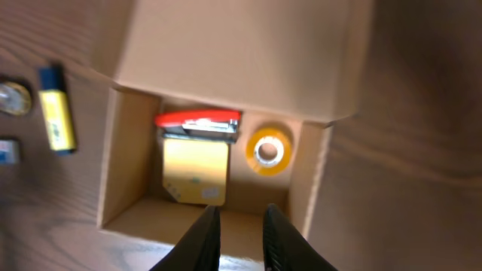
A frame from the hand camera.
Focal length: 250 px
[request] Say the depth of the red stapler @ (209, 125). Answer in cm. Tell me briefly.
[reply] In camera coordinates, the red stapler @ (209, 125) has a depth of 29.7 cm.
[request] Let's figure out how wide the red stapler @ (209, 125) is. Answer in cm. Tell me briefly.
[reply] Measured across, the red stapler @ (209, 125) comes to 3.7 cm.
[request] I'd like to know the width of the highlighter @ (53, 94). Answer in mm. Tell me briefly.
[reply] The breadth of the highlighter @ (53, 94) is about 31 mm.
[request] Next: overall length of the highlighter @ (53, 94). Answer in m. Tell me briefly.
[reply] The longest measurement of the highlighter @ (53, 94) is around 0.113 m.
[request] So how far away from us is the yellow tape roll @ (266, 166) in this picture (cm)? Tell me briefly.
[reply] The distance between the lens and the yellow tape roll @ (266, 166) is 29.9 cm.
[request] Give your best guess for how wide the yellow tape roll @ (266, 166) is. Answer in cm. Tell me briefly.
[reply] In reality, the yellow tape roll @ (266, 166) is 5.4 cm wide.
